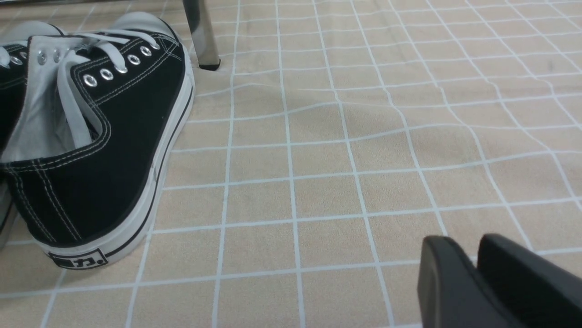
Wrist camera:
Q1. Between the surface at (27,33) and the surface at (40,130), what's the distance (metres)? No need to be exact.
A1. 0.15 metres

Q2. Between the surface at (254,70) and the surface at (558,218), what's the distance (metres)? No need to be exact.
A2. 0.31 metres

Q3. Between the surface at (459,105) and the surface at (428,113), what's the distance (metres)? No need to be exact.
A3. 0.03 metres

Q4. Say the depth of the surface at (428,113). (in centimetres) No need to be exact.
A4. 38 centimetres

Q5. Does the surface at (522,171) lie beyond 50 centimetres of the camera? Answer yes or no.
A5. no

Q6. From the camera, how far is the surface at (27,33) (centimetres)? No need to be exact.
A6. 37 centimetres

